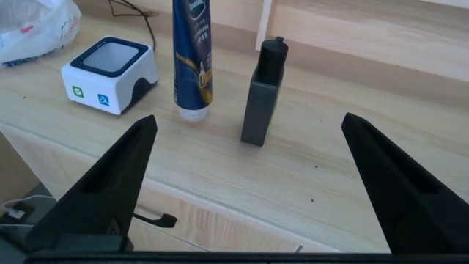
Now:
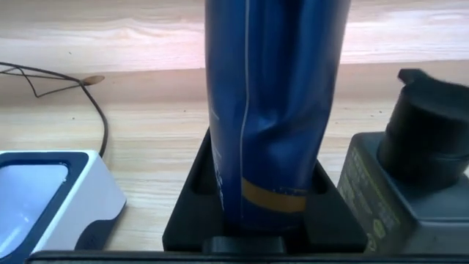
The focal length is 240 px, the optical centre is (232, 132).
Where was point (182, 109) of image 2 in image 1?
hidden
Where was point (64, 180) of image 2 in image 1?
[136, 54]
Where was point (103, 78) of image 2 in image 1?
[158, 14]
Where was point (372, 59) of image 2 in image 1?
[349, 51]
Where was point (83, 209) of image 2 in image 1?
[140, 69]
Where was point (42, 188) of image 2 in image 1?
[126, 55]
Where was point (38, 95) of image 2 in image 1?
[115, 15]
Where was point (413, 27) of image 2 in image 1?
[383, 34]
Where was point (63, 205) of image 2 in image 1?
[134, 62]
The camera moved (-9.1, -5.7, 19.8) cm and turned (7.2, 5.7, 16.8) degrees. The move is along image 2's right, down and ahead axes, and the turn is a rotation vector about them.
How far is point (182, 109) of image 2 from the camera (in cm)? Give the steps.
Same point in image 1: hidden, so can't triangulate
Depth ≈ 36.6 cm
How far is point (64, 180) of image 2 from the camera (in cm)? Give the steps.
Same point in image 1: (136, 54)
Lens distortion: small
Without the rotation = (136, 54) rotated by (-7.2, -5.7, -16.8) degrees = (95, 118)
Disparity in y = 118 - 180 = -62 px
Pixels from centre = 118 - 132 = -14 px
Depth = (focal length × move down - pixels from centre × move ahead) / disparity = (240 × (-5.7) - (-14) × 19.8) / (-62) = (-1368 - (-277.2)) / (-62) = -1090.8 / (-62) = 17.6 cm
